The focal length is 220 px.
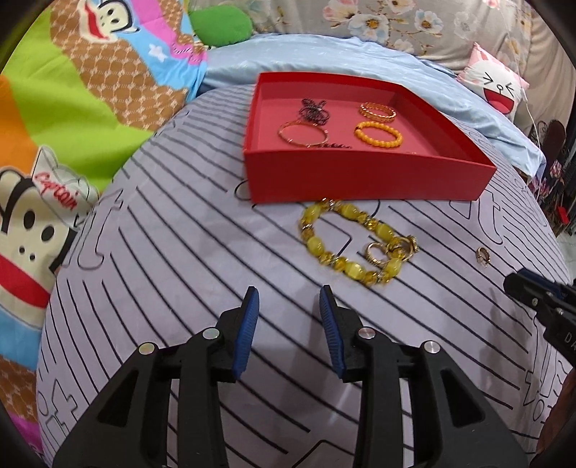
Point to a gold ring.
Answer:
(374, 252)

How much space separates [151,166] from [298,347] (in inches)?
9.14

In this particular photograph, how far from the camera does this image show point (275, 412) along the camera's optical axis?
89 mm

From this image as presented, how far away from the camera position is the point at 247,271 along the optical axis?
0.458 feet

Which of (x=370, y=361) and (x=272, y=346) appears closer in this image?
(x=370, y=361)

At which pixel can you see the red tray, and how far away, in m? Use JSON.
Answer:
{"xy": [360, 179], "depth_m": 0.154}

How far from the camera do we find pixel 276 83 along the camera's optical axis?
0.930 feet

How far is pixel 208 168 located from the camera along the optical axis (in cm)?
20.0

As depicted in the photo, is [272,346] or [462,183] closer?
[272,346]

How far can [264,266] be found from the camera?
0.466 ft

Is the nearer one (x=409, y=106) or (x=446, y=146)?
(x=446, y=146)

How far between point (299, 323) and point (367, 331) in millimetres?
54

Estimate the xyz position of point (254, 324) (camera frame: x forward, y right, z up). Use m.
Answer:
(0.104, -0.017, -0.045)

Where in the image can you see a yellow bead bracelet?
(315, 247)

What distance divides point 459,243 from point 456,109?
479mm

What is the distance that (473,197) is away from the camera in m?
0.173

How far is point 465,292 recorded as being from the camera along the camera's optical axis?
4.97 inches

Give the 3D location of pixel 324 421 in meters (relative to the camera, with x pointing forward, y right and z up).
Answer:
(0.085, 0.019, -0.100)

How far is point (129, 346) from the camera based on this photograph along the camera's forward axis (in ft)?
0.337

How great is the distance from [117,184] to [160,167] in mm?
58

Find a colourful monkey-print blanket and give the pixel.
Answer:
(72, 126)
